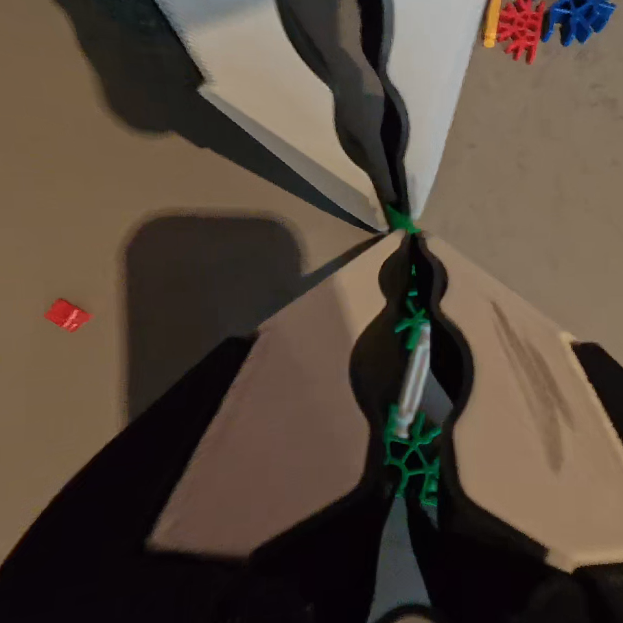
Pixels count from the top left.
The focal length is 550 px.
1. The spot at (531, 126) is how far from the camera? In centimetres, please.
The camera is 16.9 cm from the spot at (531, 126).
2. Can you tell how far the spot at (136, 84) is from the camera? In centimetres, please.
Close to 17.4 cm.
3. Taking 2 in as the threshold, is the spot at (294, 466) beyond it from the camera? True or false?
True
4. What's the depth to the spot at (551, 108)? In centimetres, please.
It's roughly 17.0 cm from the lens.
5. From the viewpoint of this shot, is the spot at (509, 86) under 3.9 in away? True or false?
False
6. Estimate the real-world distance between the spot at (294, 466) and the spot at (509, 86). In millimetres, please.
Just about 151 mm.
